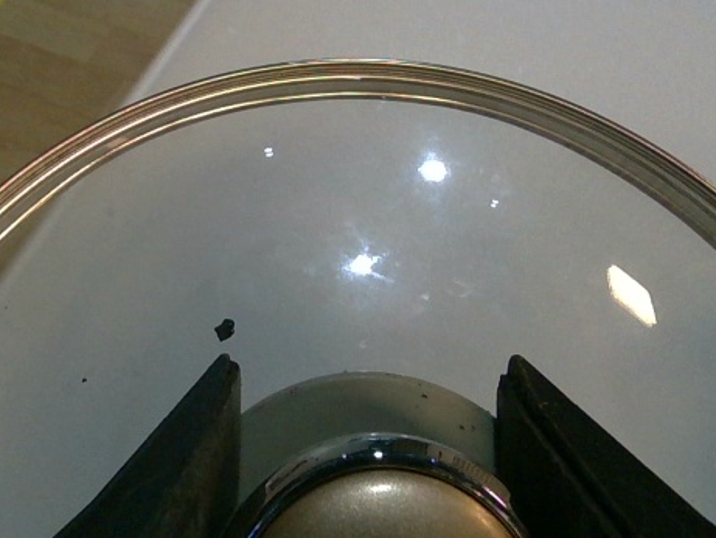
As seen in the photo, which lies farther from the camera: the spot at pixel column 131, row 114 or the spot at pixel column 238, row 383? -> the spot at pixel column 131, row 114
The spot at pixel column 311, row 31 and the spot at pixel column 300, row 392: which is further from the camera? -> the spot at pixel column 311, row 31
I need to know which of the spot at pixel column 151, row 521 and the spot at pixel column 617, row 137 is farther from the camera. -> the spot at pixel column 617, row 137
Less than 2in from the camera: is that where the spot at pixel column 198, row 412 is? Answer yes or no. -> no
